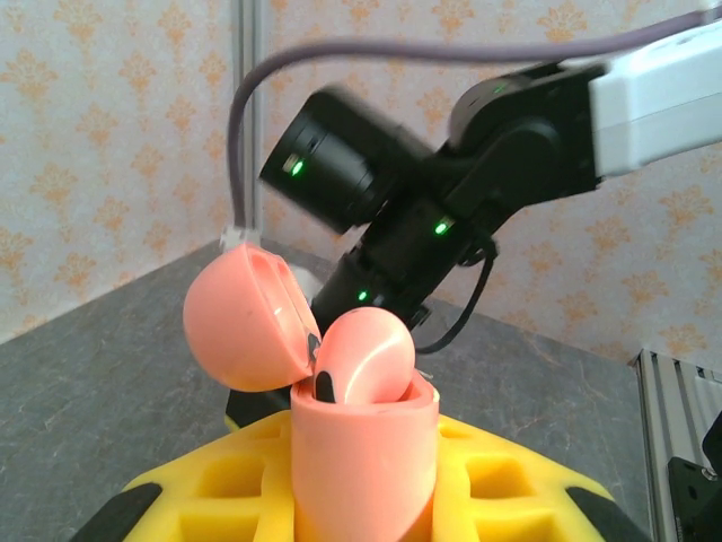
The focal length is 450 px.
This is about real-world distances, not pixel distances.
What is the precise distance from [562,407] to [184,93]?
693mm

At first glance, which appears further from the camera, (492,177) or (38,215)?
(38,215)

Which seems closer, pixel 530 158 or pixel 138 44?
pixel 530 158

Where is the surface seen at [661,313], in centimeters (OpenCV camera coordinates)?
(43.3, 5.8, 62.2)

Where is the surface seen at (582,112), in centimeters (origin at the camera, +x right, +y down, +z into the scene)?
(10.4, -7.3, 20.2)

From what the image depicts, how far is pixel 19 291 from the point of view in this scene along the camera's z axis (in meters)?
0.551

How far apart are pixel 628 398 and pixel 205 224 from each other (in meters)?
0.718

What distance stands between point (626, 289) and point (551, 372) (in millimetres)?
174

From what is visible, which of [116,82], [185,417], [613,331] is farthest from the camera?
[613,331]

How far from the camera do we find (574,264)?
0.652 meters

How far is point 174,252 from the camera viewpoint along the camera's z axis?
30.19 inches

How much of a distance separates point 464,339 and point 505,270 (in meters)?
0.147

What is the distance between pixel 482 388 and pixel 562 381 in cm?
11.5

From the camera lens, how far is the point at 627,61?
0.199 metres

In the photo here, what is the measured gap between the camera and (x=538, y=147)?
0.201m

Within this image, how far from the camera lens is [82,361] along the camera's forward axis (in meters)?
0.511

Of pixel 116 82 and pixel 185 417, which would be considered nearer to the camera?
pixel 185 417

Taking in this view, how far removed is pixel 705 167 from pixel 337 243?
553 millimetres

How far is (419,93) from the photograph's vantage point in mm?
660

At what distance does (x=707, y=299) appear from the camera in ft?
1.936

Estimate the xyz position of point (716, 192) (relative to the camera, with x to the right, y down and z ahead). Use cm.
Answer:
(44.5, -9.8, 54.2)

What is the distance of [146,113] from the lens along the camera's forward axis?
63.6 centimetres

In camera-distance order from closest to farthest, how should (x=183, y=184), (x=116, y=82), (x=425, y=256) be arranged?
(x=425, y=256) → (x=116, y=82) → (x=183, y=184)
